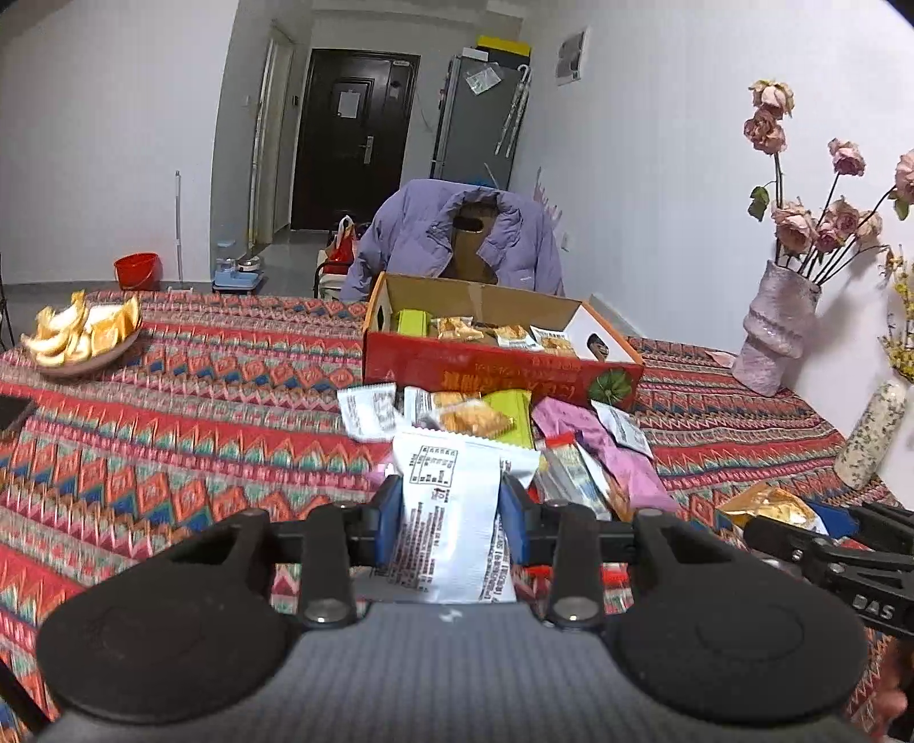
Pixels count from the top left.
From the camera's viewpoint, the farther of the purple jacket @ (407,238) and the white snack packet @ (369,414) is the purple jacket.
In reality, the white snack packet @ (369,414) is 0.053 m wide.
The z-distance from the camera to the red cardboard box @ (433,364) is 0.453 m.
